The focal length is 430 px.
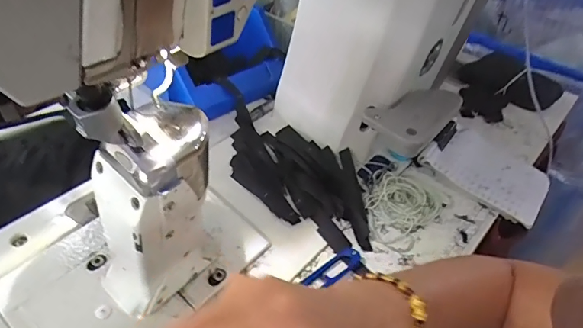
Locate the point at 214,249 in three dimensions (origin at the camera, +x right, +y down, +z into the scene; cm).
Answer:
(-7.4, 8.2, 40.2)

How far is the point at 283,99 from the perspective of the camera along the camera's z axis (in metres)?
0.53

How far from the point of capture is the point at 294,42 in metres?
0.48

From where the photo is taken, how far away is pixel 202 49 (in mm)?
204

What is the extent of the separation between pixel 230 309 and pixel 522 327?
0.26 m

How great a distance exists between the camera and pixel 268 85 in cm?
58.9

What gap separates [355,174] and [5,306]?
0.36 m

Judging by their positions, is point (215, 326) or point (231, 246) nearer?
point (215, 326)

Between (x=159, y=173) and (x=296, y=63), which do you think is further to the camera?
(x=296, y=63)

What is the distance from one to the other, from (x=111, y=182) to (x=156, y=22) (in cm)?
13.0

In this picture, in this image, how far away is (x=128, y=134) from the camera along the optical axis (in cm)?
23.8

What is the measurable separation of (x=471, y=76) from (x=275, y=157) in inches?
13.98

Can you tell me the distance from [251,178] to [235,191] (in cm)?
2.4

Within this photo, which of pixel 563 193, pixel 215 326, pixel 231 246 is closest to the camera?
pixel 215 326

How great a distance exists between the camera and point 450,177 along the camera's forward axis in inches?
19.93

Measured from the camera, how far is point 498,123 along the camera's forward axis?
59.1 centimetres

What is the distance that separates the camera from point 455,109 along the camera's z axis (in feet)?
1.51

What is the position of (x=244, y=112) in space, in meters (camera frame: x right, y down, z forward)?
(-0.059, -0.065, 0.537)

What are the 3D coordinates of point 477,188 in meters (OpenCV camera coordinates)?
(0.218, 0.028, 0.502)

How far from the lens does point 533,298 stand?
331 millimetres

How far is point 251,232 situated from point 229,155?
0.11 metres

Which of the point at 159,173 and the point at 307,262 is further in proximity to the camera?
the point at 307,262

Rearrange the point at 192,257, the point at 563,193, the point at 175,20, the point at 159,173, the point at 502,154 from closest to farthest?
the point at 175,20
the point at 159,173
the point at 192,257
the point at 502,154
the point at 563,193
